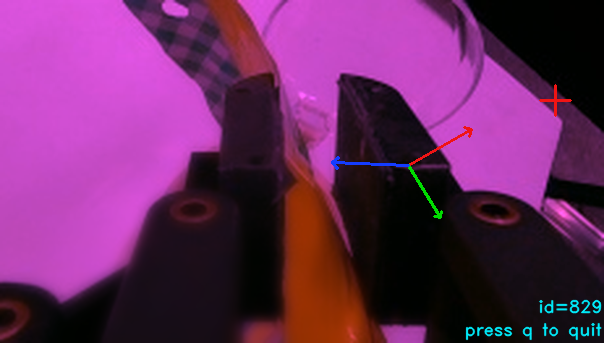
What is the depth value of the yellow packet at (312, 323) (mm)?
about 86 mm

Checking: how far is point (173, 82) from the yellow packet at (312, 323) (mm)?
about 271 mm

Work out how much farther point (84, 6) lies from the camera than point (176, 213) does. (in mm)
about 249 mm

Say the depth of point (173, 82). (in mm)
about 334 mm

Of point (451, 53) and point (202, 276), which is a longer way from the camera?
point (451, 53)

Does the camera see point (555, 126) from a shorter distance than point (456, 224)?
no

